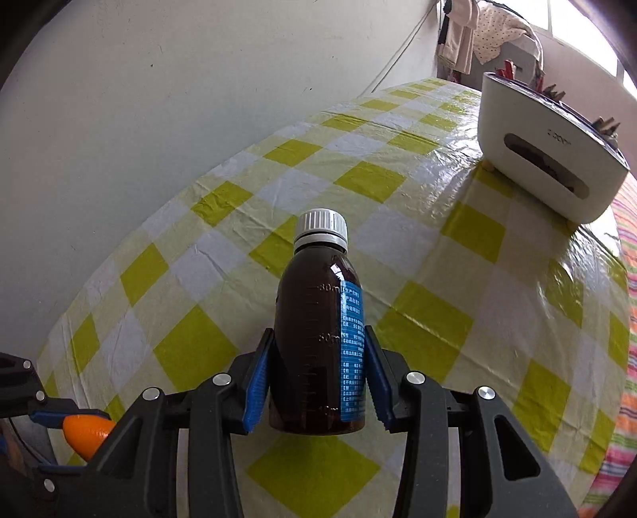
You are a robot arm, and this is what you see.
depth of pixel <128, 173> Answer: Approximately 0.337 metres
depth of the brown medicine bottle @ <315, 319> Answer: Approximately 0.099 metres
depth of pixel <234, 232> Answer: Approximately 0.210 metres
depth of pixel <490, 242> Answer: Approximately 0.173 metres
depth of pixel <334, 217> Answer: Approximately 0.133 metres
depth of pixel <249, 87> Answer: Approximately 0.417 metres
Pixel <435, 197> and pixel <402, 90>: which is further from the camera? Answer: Pixel <402, 90>
